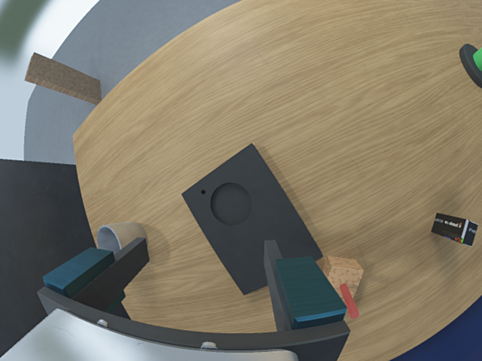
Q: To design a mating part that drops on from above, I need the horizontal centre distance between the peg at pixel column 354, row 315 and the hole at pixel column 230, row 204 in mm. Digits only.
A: 166
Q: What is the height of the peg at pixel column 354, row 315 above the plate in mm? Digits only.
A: 56
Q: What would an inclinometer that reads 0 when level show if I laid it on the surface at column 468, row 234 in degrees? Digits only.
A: 1
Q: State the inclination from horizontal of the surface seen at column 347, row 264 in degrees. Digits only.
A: 90
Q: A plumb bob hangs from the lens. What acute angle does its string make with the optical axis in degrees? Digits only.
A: 15
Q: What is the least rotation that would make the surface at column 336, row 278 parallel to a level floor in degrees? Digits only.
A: 0
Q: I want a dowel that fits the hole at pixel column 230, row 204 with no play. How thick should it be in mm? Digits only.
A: 53
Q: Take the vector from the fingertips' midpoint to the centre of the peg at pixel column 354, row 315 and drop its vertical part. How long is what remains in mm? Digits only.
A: 139
